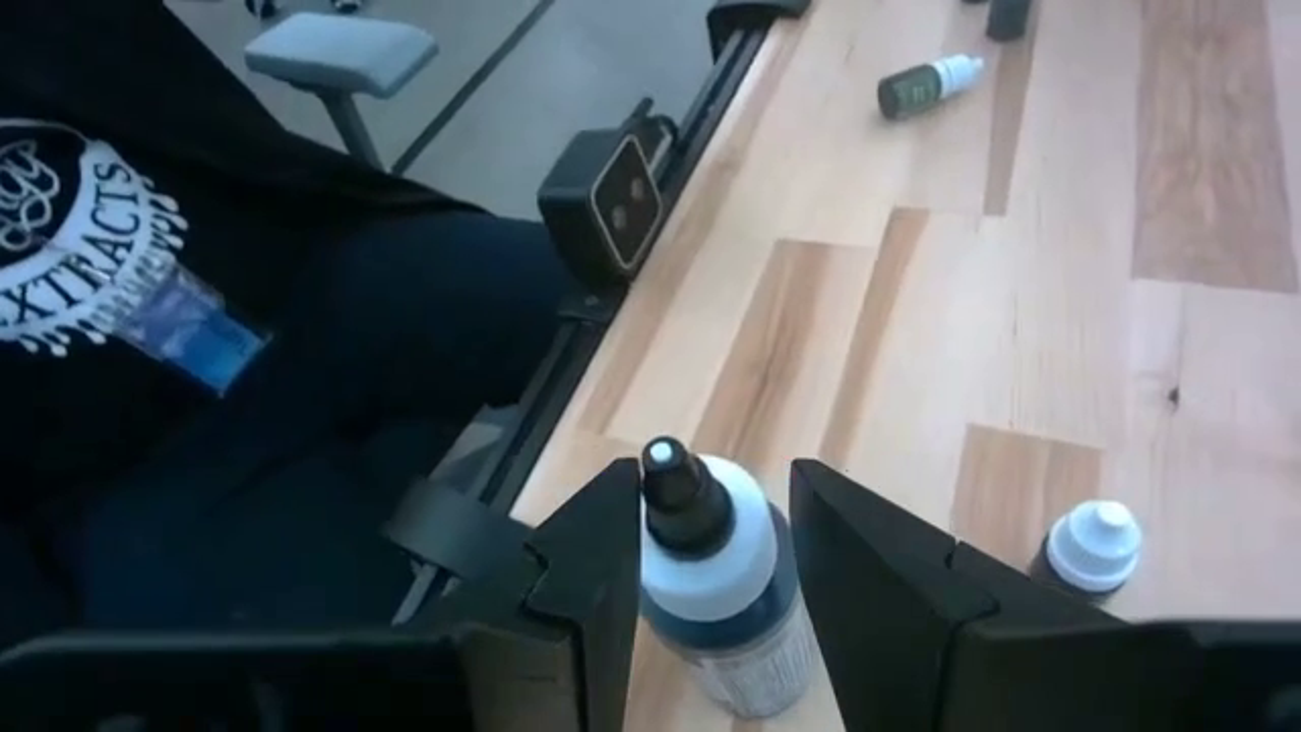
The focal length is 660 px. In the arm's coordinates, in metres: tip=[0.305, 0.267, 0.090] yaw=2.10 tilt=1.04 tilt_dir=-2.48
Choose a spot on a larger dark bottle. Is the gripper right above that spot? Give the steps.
Larger dark bottle: pixel (710, 580)
Going straight down, the gripper lands at: (716, 482)
Gap right in the image ~ -0.003 m
Gap up in the image ~ -0.011 m
Image right, in the arm's axes = (cos(yaw), sin(yaw)) = (cos(2.10), sin(2.10)) = (-0.505, 0.863)
Image up, in the arm's axes = (-sin(yaw), cos(yaw)) = (-0.863, -0.505)
Move = gap right * image right + gap up * image up = -0.003 * (-0.505, 0.863) + (-0.011) * (-0.863, -0.505) = (0.011, 0.003) m
Target = tip + move = (0.305, 0.267) + (0.011, 0.003) = (0.316, 0.270) m
Length of the move = sqrt(0.011**2 + 0.003**2) = 0.011 m
Lined up (within 0.02 m)? 0.011 < 0.02, so yes
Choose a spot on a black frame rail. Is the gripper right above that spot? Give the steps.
Black frame rail: pixel (704, 127)
Going straight down, the gripper lands at: (716, 482)
Gap right in the image ~ -0.006 m
Gap up in the image ~ 0.264 m
Image right, in the arm's axes = (cos(yaw), sin(yaw)) = (cos(2.10), sin(2.10)) = (-0.505, 0.863)
Image up, in the arm's axes = (-sin(yaw), cos(yaw)) = (-0.863, -0.505)
Move = gap right * image right + gap up * image up = -0.006 * (-0.505, 0.863) + 0.264 * (-0.863, -0.505) = (-0.225, -0.138) m
Target = tip + move = (0.305, 0.267) + (-0.225, -0.138) = (0.080, 0.129) m
Length of the move = sqrt((-0.225)**2 + (-0.138)**2) = 0.264 m
Lined up (within 0.02 m)? 0.264 >= 0.02, so no
